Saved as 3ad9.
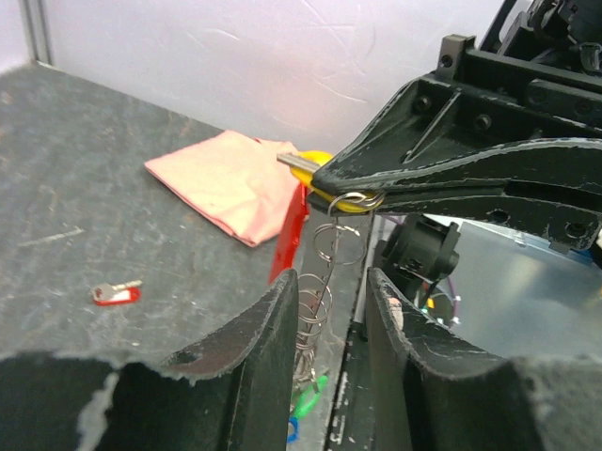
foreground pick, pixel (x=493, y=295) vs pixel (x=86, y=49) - pixel (x=493, y=295)
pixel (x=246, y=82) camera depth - 78.0 cm
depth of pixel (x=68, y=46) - 83.0 cm
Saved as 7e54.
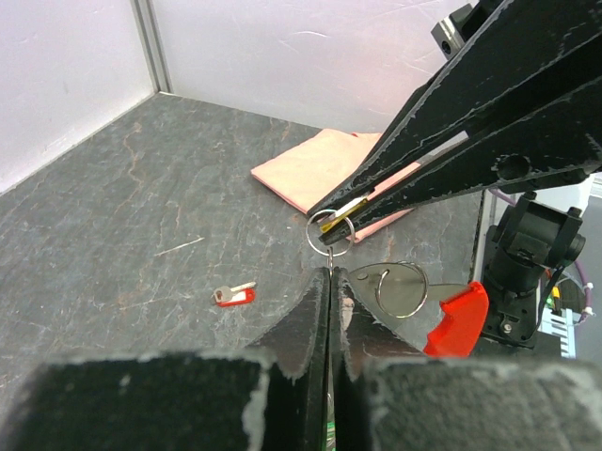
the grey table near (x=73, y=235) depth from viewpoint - 60.1 cm
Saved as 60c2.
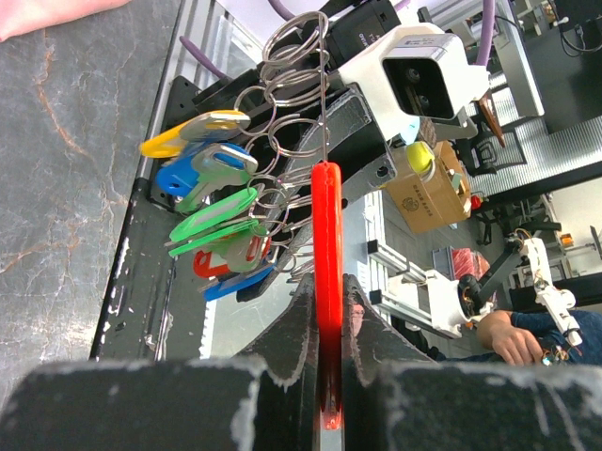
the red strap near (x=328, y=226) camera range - 9.0 cm
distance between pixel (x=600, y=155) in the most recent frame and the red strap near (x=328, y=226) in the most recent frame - 429.6 cm
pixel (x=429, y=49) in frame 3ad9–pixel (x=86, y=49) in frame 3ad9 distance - 65.1 cm
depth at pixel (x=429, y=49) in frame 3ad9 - 66.1 cm
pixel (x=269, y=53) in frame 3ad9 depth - 73.6 cm
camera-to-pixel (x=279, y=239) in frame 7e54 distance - 58.9 cm
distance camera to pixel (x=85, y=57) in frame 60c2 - 47.6 cm
